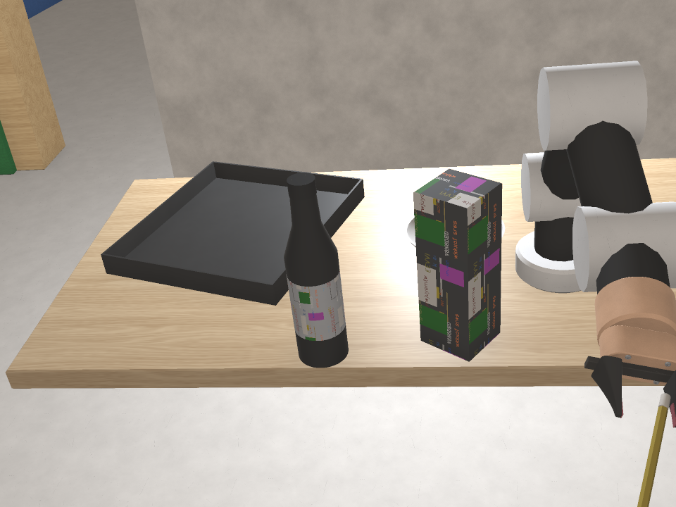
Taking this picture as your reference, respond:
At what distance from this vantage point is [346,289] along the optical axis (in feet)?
3.57

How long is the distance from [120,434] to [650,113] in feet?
4.19

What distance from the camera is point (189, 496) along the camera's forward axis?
164.0 cm

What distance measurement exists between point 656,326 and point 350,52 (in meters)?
0.93

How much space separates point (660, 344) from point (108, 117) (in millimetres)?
3072

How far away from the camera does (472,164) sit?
5.242ft

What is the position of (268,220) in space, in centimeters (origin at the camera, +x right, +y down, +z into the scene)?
(-10.6, -5.0, 126.0)

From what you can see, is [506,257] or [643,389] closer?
[506,257]

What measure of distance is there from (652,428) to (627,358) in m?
1.08

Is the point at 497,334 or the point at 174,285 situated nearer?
the point at 497,334

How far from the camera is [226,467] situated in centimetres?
169.5

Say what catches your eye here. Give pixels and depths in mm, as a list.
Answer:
- box (459, 262): 876 mm

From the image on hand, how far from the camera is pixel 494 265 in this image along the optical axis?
3.007ft

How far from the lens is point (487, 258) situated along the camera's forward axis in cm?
89.9

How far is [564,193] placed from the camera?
962mm

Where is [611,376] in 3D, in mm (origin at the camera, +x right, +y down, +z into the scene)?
(230, 103, 692)

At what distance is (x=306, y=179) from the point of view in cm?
85.8

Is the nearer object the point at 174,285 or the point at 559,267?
the point at 559,267
